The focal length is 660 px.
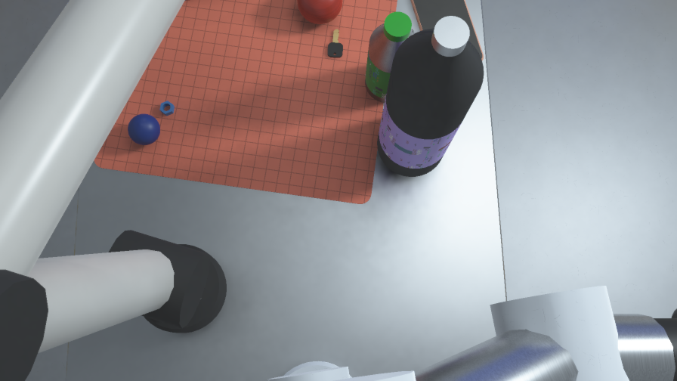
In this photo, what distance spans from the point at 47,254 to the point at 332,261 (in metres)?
1.13

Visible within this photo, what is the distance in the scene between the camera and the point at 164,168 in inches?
33.53

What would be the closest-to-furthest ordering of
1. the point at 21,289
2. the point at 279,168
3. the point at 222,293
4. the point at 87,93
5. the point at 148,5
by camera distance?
the point at 21,289 → the point at 87,93 → the point at 148,5 → the point at 222,293 → the point at 279,168

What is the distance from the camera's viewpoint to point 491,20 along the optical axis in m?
1.85

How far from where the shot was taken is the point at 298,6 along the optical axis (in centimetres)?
87.6

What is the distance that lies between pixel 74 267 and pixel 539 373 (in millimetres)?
316

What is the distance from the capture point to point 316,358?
2.620 ft

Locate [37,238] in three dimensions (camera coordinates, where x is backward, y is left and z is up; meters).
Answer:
(-0.354, 0.160, -0.026)

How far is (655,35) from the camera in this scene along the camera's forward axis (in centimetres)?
183.7

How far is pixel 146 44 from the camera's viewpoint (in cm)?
42.4

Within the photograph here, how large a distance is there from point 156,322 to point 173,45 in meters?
0.37

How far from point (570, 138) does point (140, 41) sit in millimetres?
1539

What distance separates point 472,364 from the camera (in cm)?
40.7

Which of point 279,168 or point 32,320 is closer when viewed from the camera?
point 32,320

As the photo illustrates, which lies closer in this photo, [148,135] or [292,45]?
[148,135]

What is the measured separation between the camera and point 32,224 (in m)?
0.35

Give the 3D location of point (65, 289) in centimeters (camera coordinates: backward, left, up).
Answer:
(-42.2, 17.3, -6.3)
